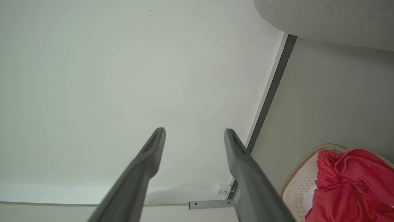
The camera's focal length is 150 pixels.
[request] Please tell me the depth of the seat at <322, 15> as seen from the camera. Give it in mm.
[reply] Around 199 millimeters.
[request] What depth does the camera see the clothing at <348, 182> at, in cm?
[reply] Around 30.9 centimeters.
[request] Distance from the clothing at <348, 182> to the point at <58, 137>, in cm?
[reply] Around 112.6 centimeters.
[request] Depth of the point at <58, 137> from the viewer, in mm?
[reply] Around 754 millimeters.
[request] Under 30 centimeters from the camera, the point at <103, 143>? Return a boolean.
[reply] False
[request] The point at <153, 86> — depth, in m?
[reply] Around 0.667 meters.
